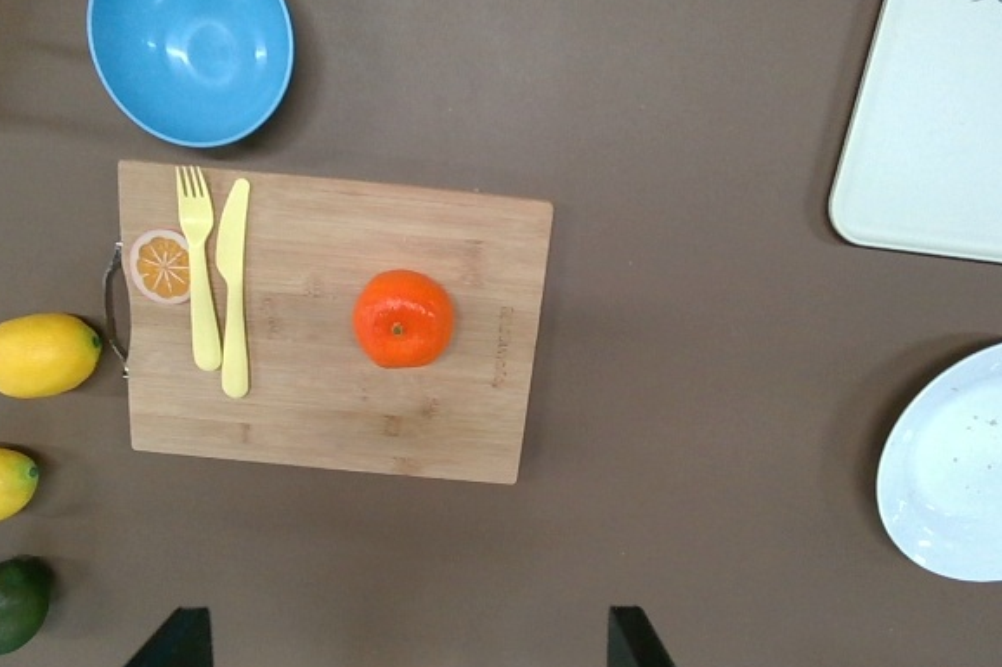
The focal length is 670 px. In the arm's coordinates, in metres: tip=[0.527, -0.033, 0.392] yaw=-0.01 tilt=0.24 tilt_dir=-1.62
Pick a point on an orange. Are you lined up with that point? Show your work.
Orange: pixel (401, 312)
Going straight down, the gripper lands at: (444, 297)
Offset right in the picture ≈ -0.031 m
Offset up in the picture ≈ -0.004 m
Picture right, in the arm's axes = (cos(yaw), sin(yaw)) = (cos(-0.01), sin(-0.01)) = (1.000, -0.010)
Picture up, in the arm's axes = (-sin(yaw), cos(yaw)) = (0.010, 1.000)
Move = offset right × picture right + offset up × picture up = -0.031 × (1.000, -0.010) + (-0.004) × (0.010, 1.000) = (-0.031, -0.004) m
Goal = tip + move = (0.527, -0.033) + (-0.031, -0.004) = (0.496, -0.037) m
Distance to move = √((-0.031)² + (-0.004)²) = 0.031 m
Lined up (within 0.02 m)? 0.031 ≥ 0.02, so no
